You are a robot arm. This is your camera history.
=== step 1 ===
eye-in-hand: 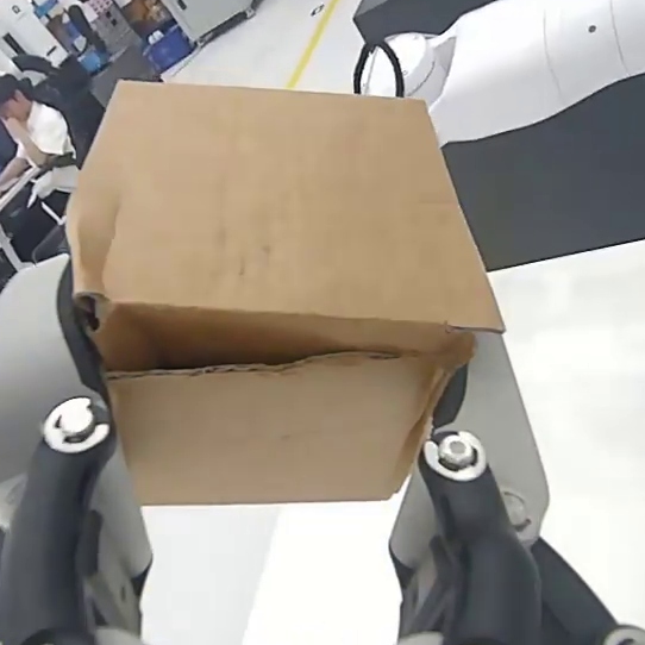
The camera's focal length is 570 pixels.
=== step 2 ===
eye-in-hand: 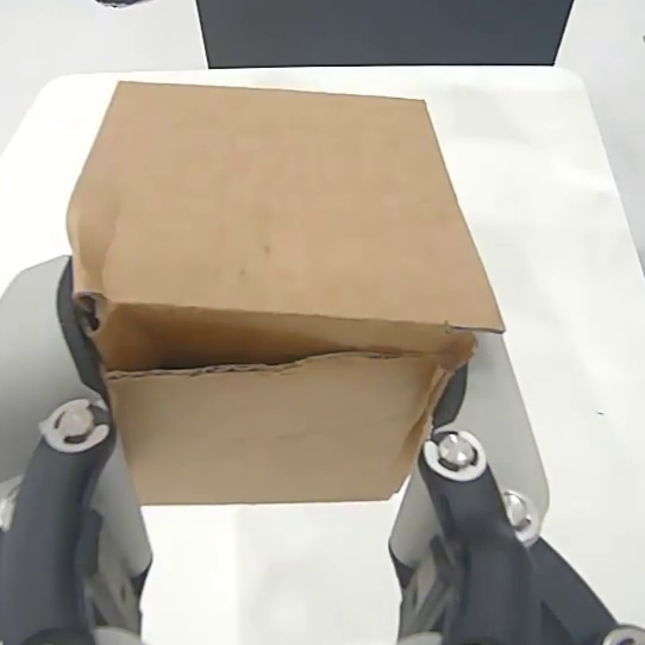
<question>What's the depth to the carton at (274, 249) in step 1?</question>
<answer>105 millimetres.</answer>
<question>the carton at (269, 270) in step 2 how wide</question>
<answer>73 millimetres.</answer>
